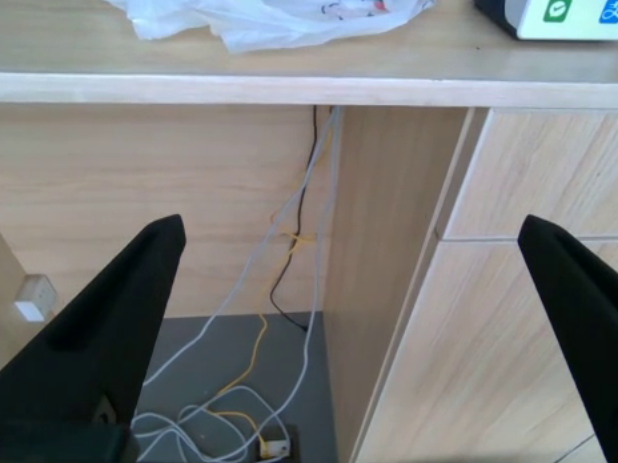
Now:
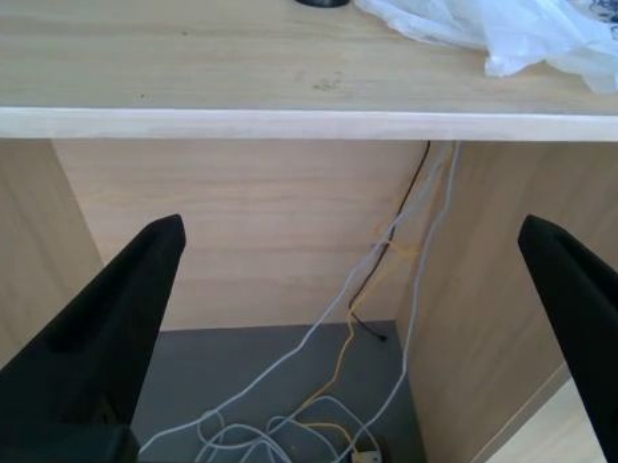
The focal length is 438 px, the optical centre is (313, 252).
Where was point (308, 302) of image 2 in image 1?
[229, 293]
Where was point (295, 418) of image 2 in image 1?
[207, 407]
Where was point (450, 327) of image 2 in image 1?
[342, 316]
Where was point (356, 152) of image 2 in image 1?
[242, 139]
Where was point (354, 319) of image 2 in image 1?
[275, 311]
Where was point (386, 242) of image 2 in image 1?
[294, 232]
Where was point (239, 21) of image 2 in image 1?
out of view
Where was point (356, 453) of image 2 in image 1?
[262, 441]
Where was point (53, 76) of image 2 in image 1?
out of view
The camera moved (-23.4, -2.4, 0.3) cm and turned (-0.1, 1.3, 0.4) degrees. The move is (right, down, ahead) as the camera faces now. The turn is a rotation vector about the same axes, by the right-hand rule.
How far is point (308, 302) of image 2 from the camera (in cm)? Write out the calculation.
In image 1: (229, 293)
Lens distortion: small
Without the rotation = (229, 293) rotated by (0.1, -1.3, -0.4) degrees = (219, 293)
Parallax in x = 219 − 308 = -89 px
Pixels from centre = 219 − 313 = -94 px
Depth = (focal length × move right − pixels from centre × move ahead) ÷ parallax = (438 × (-23.4) − (-94) × 0.3) ÷ (-89) = (-10249.2 − (-28.2)) ÷ (-89) = -10221 ÷ (-89) = 114.8 cm
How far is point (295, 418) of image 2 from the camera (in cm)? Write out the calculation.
In image 1: (207, 407)
Lens distortion: small
Without the rotation = (207, 407) rotated by (0.1, -1.3, -0.4) degrees = (198, 408)
Parallax in x = 198 − 295 = -97 px
Pixels from centre = 198 − 313 = -115 px
Depth = (focal length × move right − pixels from centre × move ahead) ÷ parallax = (438 × (-23.4) − (-115) × 0.3) ÷ (-97) = (-10249.2 − (-34.5)) ÷ (-97) = -10214.7 ÷ (-97) = 105.3 cm
